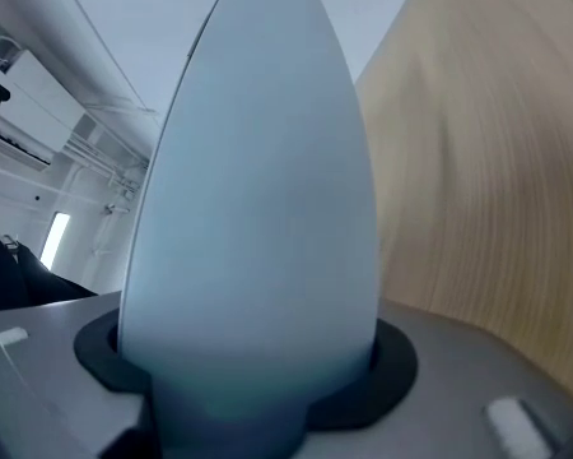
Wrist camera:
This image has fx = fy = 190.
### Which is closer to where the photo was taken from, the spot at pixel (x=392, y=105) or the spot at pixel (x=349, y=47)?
Of the spot at pixel (x=392, y=105) and the spot at pixel (x=349, y=47), the shallower in depth is the spot at pixel (x=392, y=105).

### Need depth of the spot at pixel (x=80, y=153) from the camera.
The camera is separated from the spot at pixel (x=80, y=153) by 143.3 centimeters.

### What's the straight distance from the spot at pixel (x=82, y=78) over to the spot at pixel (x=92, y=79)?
The estimated distance from the spot at pixel (x=92, y=79) to the spot at pixel (x=82, y=78) is 19.8 centimeters.

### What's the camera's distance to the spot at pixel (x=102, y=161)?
The spot at pixel (x=102, y=161) lies at roughly 186.0 centimeters from the camera.

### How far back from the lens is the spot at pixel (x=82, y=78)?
The range from the camera to the spot at pixel (x=82, y=78) is 84.3 centimeters.

